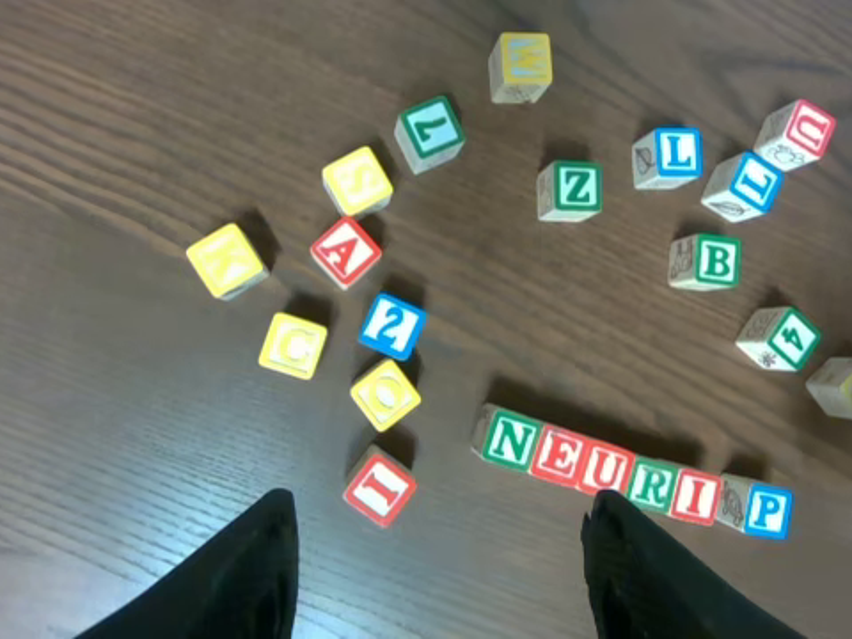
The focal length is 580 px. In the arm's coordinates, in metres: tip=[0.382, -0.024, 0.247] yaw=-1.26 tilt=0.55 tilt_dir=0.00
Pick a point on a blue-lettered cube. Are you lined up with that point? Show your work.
Blue-lettered cube: at (746, 180)
Going straight down, the gripper lands at: (358, 405)
Error right in the picture: about 0.236 m
Error up in the picture: about 0.140 m
Picture right, in the arm's axes = (cos(yaw), sin(yaw)) = (cos(-1.26), sin(-1.26)) = (0.306, -0.952)
Picture up, in the arm's axes = (-sin(yaw), cos(yaw)) = (0.952, 0.306)
Move = error right * picture right + error up * picture up = 0.236 * (0.306, -0.952) + 0.140 * (0.952, 0.306) = (0.205, -0.182) m
Target = tip + move = (0.382, -0.024) + (0.205, -0.182) = (0.587, -0.206) m
Length of the move = sqrt(0.205^2 + (-0.182)^2) = 0.274 m
Lined up (within 0.02 m)? 0.274 >= 0.02, so no
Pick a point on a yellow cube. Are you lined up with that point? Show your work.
Yellow cube: at (384, 393)
Going straight down, the gripper lands at: (358, 405)
Error right in the picture: about 0.014 m
Error up in the picture: about 0.007 m
Picture right, in the arm's axes = (cos(yaw), sin(yaw)) = (cos(-1.26), sin(-1.26)) = (0.306, -0.952)
Picture up, in the arm's axes = (-sin(yaw), cos(yaw)) = (0.952, 0.306)
Move = error right * picture right + error up * picture up = 0.014 * (0.306, -0.952) + 0.007 * (0.952, 0.306) = (0.011, -0.011) m
Target = tip + move = (0.382, -0.024) + (0.011, -0.011) = (0.393, -0.035) m
Length of the move = sqrt(0.011^2 + (-0.011)^2) = 0.016 m
Lined up (within 0.02 m)? 0.016 < 0.02, so yes
